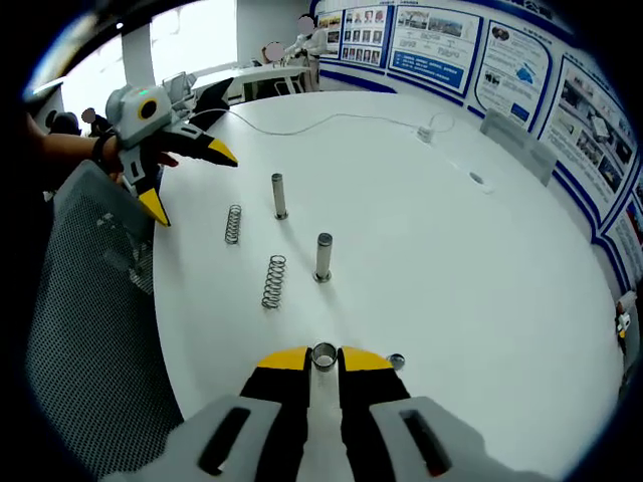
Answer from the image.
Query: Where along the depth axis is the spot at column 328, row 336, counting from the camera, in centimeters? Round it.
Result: It's 17 centimeters away.
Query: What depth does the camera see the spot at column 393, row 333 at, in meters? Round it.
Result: Looks like 0.18 meters.
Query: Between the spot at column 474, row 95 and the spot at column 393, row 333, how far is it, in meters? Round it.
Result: I get 2.34 meters.
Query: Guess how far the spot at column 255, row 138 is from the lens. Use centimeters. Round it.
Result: It's 39 centimeters away.
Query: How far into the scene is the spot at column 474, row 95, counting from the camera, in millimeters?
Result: Estimated at 1253 millimeters.
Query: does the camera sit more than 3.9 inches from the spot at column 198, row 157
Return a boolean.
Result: True
